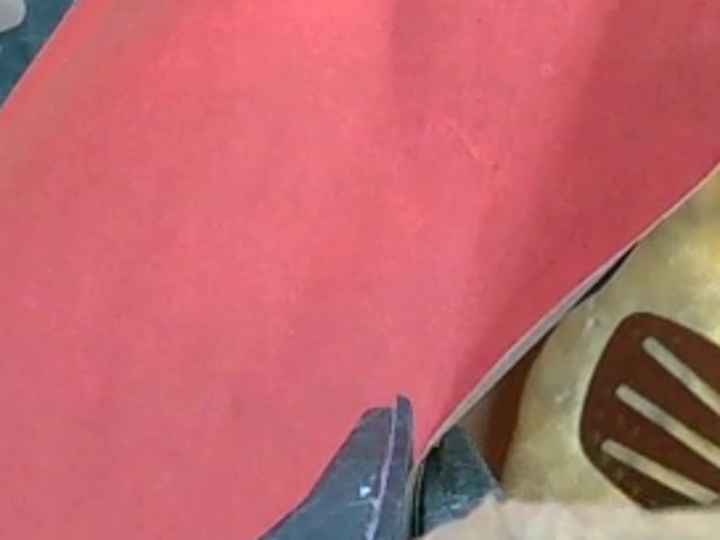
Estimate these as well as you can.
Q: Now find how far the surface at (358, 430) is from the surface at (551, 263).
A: approx 3.0 cm
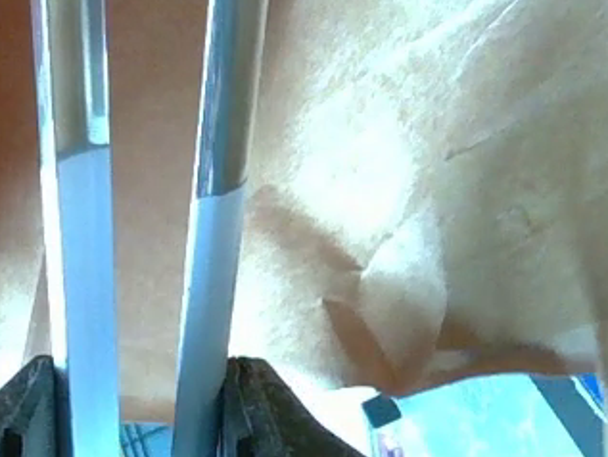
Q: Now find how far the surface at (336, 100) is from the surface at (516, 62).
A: approx 4.6 cm
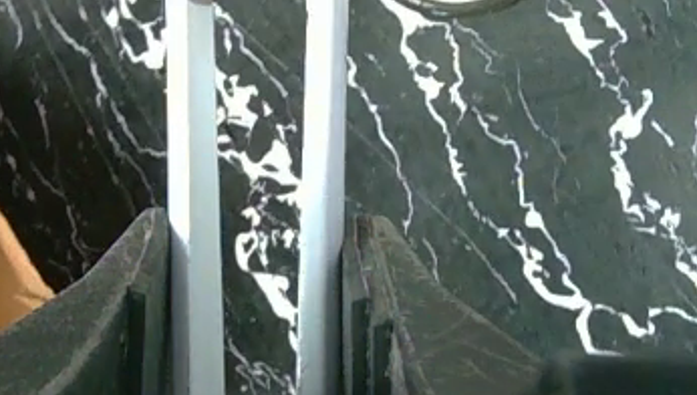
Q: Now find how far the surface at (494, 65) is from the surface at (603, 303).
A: approx 10.7 cm
